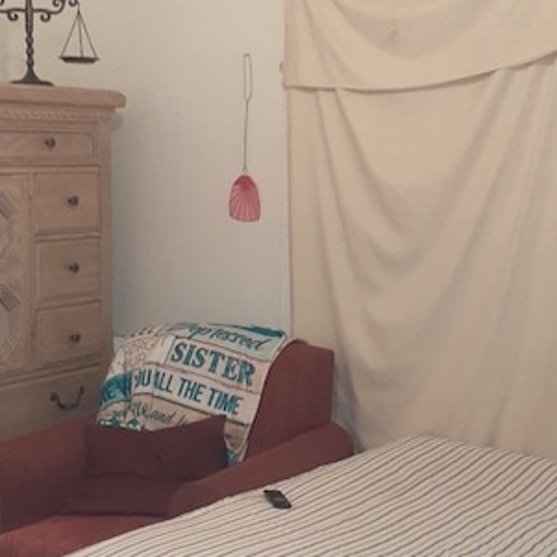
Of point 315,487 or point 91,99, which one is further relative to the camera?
point 91,99

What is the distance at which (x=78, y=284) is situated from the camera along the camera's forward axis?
3987 mm

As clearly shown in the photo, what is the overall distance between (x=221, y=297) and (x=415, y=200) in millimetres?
854

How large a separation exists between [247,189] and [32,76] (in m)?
0.79

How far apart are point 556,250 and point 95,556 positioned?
64.1 inches

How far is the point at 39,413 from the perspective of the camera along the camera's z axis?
3.84 m

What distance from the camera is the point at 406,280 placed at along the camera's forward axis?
365cm

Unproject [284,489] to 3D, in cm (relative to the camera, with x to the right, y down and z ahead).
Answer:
(1, 50, 288)

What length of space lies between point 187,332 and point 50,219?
567 mm

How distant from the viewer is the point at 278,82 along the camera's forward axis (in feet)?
13.0

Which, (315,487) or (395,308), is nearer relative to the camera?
(315,487)

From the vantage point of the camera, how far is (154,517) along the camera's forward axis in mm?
3246

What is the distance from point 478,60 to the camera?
3.45 m

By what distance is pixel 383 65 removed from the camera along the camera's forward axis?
363 cm

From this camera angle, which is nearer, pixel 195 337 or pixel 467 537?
pixel 467 537

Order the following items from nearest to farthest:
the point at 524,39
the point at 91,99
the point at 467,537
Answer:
the point at 467,537
the point at 524,39
the point at 91,99

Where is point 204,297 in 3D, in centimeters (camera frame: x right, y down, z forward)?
(-26, 6, 418)

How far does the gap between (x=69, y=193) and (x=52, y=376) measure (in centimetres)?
59

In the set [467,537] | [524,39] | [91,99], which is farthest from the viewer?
[91,99]

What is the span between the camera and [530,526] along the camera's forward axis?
2681 mm

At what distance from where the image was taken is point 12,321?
148 inches

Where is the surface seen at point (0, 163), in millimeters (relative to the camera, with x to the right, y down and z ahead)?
(-841, -347, 3679)

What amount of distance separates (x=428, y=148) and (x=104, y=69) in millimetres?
1364
